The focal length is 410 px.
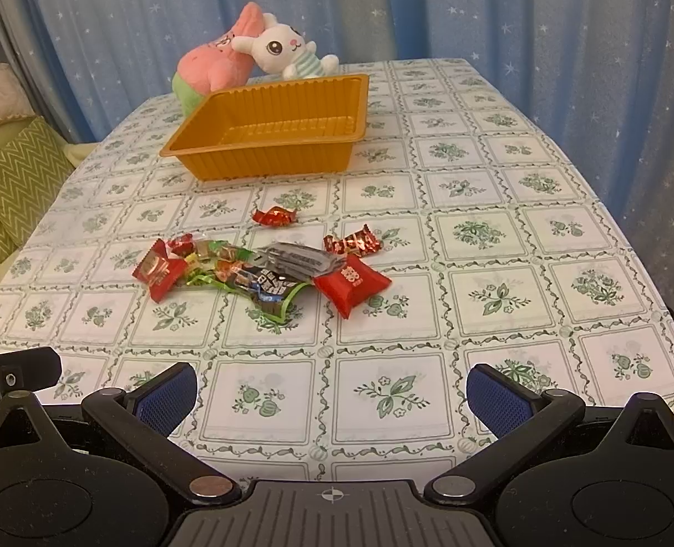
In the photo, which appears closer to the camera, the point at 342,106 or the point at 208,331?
the point at 208,331

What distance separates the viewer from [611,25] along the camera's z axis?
0.648 metres

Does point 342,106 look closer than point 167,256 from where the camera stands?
No

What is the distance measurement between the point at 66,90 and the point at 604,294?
1703 mm

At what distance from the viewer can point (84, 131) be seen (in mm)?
1335

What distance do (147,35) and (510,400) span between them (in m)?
1.305

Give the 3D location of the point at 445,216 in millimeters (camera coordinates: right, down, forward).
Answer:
(117, -60, 432)

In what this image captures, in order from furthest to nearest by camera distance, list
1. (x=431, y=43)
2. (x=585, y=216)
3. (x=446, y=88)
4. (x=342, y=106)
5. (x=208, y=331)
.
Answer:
(x=431, y=43) > (x=446, y=88) > (x=342, y=106) > (x=585, y=216) > (x=208, y=331)

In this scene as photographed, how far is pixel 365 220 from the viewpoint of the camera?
1.448 feet

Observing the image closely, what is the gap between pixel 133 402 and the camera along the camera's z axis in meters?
0.088

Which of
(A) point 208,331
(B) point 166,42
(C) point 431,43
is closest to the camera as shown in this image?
(A) point 208,331

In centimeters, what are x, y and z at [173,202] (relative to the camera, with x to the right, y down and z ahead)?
(-22.0, -9.5, 52.4)

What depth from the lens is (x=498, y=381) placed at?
0.107 m

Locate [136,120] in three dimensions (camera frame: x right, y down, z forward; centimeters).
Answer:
(-44.2, -33.7, 79.6)

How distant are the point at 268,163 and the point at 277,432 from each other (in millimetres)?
344

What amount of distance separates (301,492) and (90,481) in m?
0.034

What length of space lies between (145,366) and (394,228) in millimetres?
280

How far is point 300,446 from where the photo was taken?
0.272m

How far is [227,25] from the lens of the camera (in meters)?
0.980

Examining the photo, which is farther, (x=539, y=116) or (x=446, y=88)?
(x=539, y=116)

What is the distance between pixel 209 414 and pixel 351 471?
0.118m

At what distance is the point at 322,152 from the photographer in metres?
0.486

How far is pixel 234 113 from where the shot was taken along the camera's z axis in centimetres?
64.0
